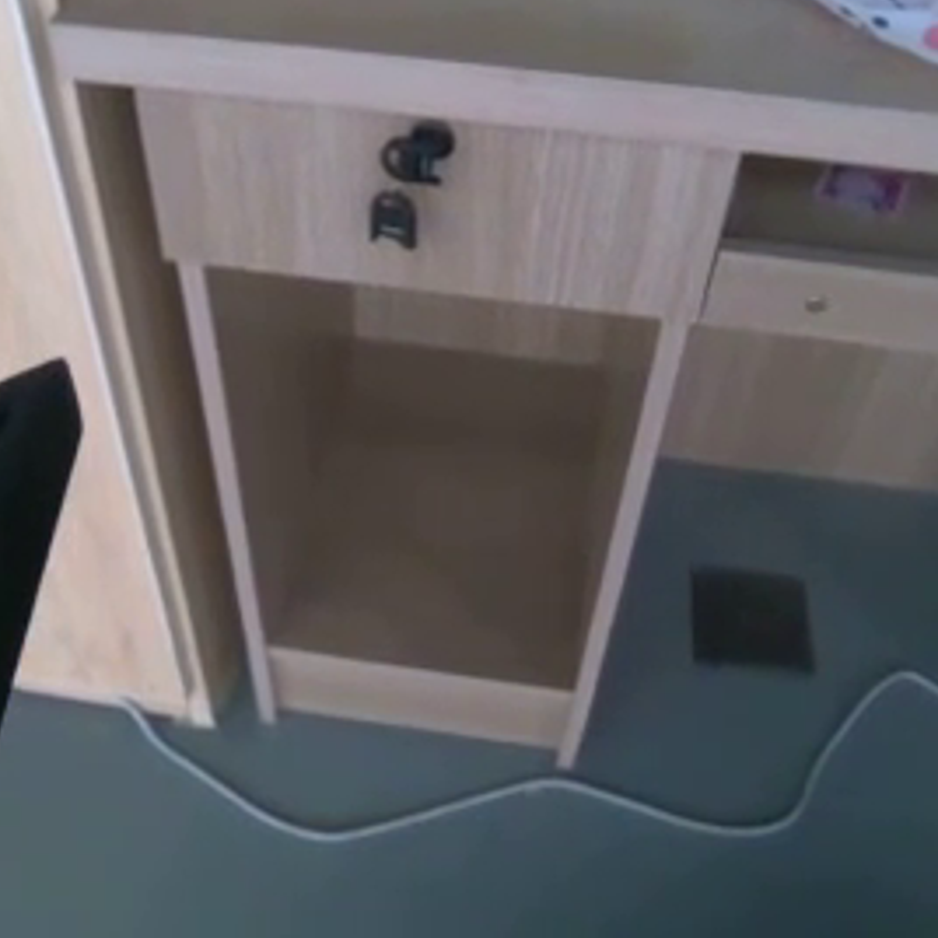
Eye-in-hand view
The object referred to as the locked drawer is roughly 11.2 in long.
